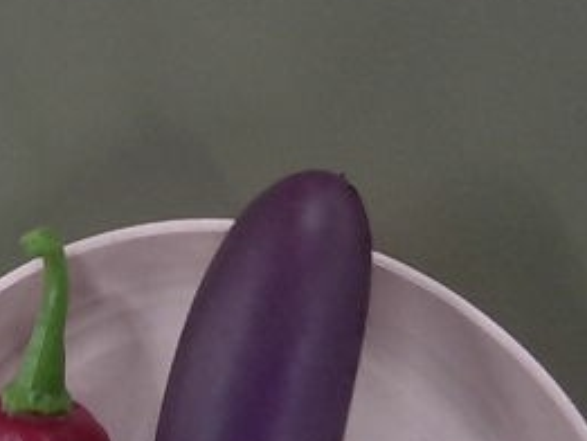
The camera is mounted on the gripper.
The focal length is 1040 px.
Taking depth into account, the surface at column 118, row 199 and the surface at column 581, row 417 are 122 mm apart.
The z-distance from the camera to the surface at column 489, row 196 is 260 mm.
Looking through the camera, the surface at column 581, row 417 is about 237 mm away.
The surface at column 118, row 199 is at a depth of 269 mm.
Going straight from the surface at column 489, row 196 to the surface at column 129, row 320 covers 93 mm.
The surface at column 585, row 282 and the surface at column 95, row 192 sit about 123 mm from each other.
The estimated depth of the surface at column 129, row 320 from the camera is 260 mm.
